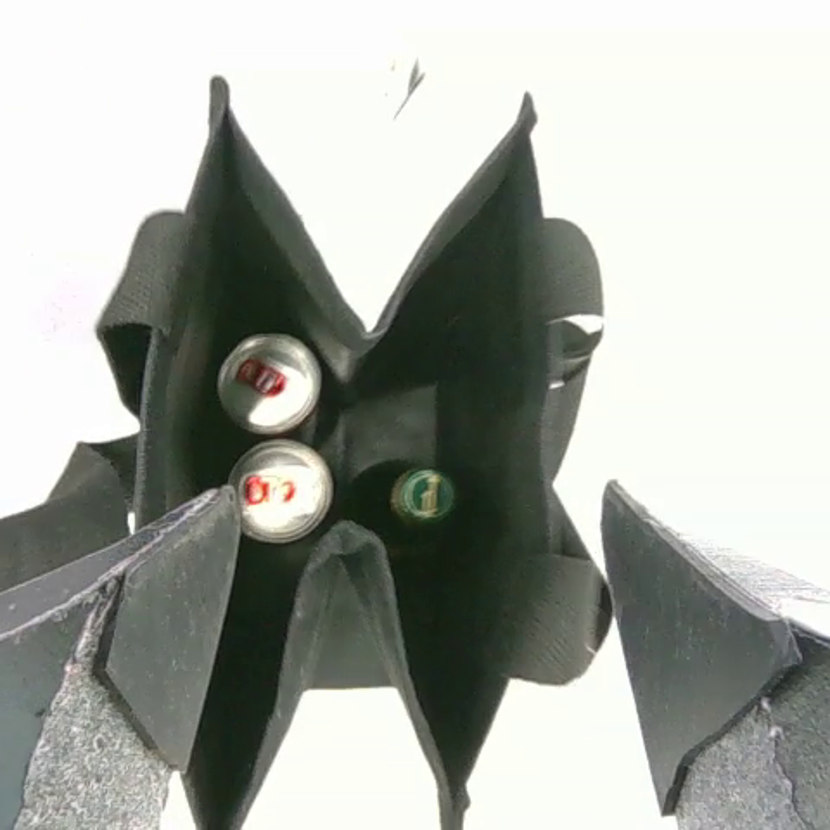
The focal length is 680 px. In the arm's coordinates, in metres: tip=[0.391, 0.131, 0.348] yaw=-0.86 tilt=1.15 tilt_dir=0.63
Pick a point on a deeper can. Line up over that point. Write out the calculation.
Deeper can: at (270, 379)
Where the gripper would land: (343, 569)
Offset right in the picture ≈ -0.047 m
Offset up in the picture ≈ 0.092 m
Picture right, in the arm's axes = (cos(yaw), sin(yaw)) = (cos(-0.86), sin(-0.86)) = (0.652, -0.758)
Picture up, in the arm's axes = (-sin(yaw), cos(yaw)) = (0.758, 0.652)
Move = offset right × picture right + offset up × picture up = -0.047 × (0.652, -0.758) + 0.092 × (0.758, 0.652) = (0.039, 0.096) m
New position = tip + move = (0.391, 0.131) + (0.039, 0.096) = (0.430, 0.227) m
Distance to move = √(0.039² + 0.096²) = 0.104 m
Lined up already (within 0.02 m)? 0.104 ≥ 0.02, so no
